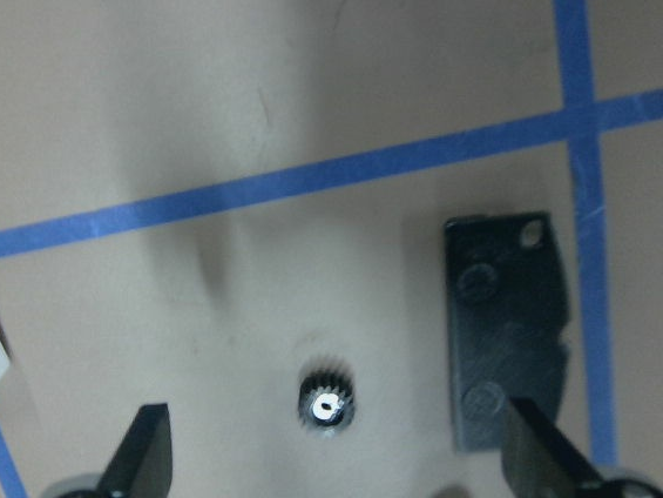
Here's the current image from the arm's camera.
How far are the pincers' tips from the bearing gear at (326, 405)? 48 mm in a straight line.
